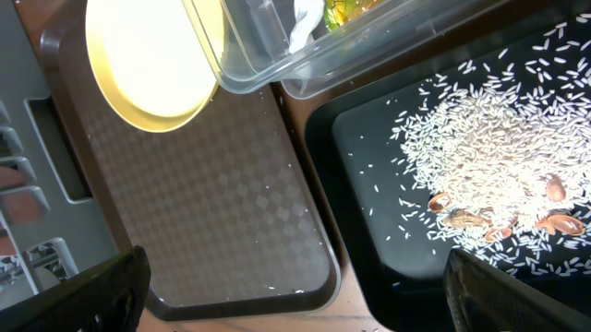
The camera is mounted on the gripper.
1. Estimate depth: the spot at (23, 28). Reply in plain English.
About 404 millimeters from the camera.
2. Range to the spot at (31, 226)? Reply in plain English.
352 millimeters.
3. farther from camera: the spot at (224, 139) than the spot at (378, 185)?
Yes.
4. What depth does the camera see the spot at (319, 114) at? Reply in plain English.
I'd say 229 millimeters.
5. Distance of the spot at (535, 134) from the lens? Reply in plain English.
About 194 millimeters from the camera.
